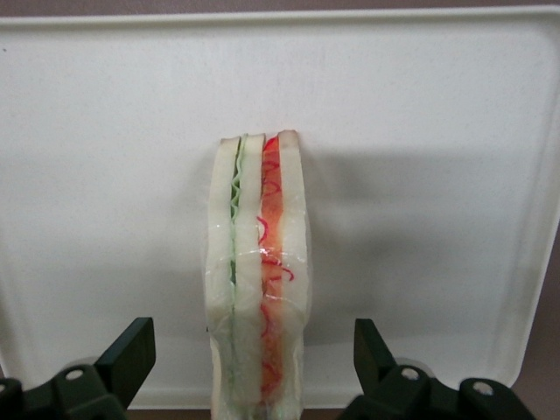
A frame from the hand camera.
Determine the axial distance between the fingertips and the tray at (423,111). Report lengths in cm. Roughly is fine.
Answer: Around 5 cm forward.
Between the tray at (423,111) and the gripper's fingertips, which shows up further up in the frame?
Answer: The tray at (423,111) is further up in the frame.
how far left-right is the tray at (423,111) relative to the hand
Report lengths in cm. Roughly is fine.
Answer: Estimate: 9 cm to the right.
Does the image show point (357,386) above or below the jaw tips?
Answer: Point (357,386) appears below the jaw tips in the image.
